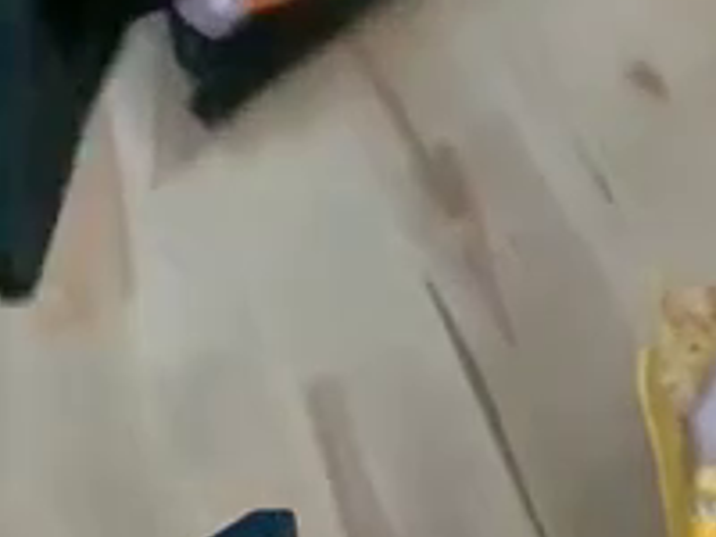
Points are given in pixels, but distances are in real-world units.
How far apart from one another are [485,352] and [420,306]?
3.0cm

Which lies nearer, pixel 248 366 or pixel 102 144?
pixel 248 366

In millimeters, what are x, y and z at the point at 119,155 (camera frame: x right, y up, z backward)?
(-87, 41, -455)

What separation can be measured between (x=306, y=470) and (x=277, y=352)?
1.81 inches

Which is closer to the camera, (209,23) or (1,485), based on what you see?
(1,485)

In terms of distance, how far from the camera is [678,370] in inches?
9.09

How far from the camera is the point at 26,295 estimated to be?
6.38 inches

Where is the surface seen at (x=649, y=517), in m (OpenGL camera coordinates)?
(0.064, -0.055, -0.249)

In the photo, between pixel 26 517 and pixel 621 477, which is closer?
pixel 621 477

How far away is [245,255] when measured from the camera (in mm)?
379

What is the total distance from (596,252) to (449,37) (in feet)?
0.41

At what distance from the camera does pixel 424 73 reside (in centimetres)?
39.6

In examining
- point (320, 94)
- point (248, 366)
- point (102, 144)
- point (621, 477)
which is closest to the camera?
point (621, 477)

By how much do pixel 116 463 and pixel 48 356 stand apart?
0.212 feet

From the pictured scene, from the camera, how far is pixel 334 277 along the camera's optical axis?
0.35 m

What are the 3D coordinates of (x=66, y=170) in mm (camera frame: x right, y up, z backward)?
(-42, 14, -178)

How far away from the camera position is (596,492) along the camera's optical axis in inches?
10.22

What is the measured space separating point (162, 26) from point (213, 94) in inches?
3.47

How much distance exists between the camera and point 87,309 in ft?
1.32

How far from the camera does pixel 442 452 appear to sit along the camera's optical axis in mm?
290

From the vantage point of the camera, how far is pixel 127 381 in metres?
0.37

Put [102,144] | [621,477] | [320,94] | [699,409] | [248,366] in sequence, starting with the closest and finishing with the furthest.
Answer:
[699,409], [621,477], [248,366], [320,94], [102,144]

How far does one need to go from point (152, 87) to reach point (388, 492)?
0.24m
